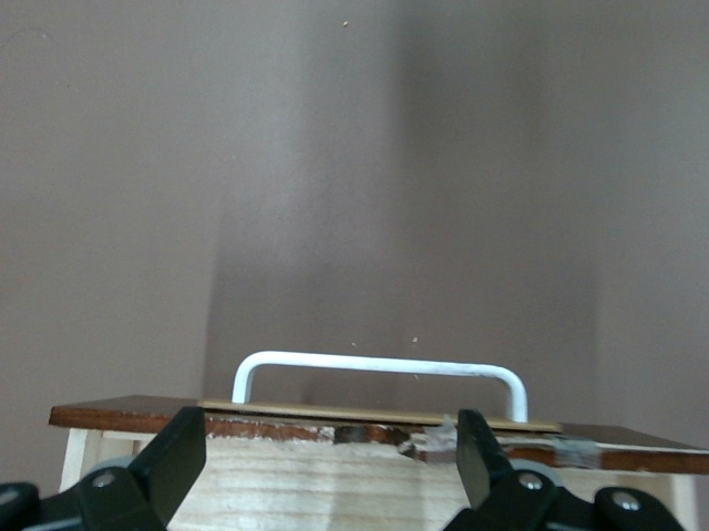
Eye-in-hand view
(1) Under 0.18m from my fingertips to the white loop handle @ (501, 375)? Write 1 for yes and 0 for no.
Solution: 1
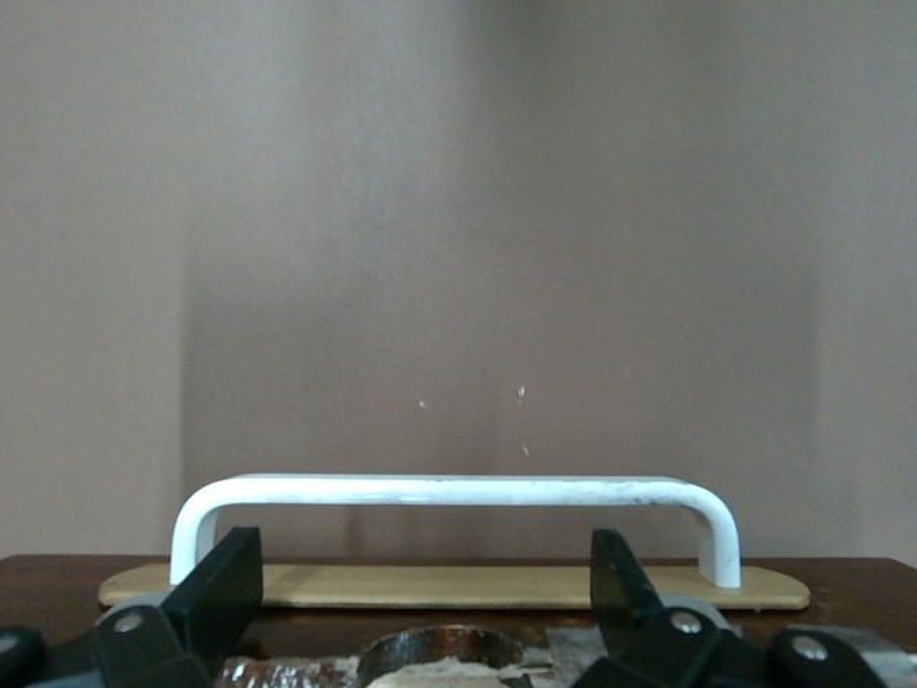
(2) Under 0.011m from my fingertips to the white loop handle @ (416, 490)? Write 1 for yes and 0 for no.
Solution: 0
